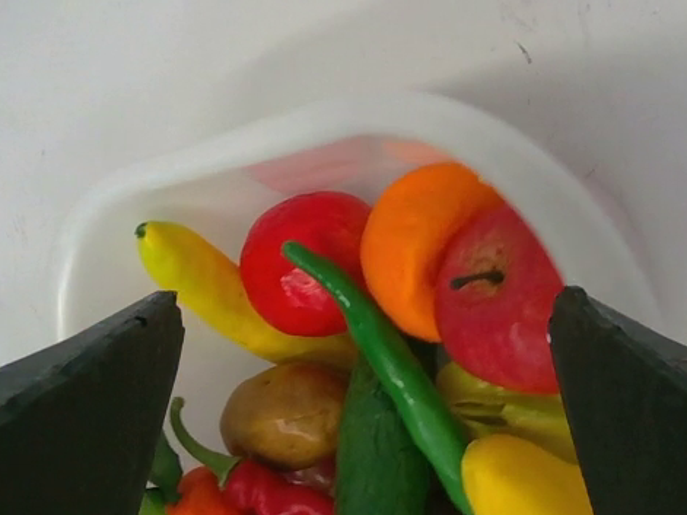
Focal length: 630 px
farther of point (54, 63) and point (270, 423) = point (54, 63)
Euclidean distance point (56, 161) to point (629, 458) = 57.5 centimetres
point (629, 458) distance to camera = 10.4 centimetres
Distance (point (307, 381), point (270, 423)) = 2.6 centimetres
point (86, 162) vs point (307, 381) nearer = point (307, 381)
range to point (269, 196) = 31.3 centimetres
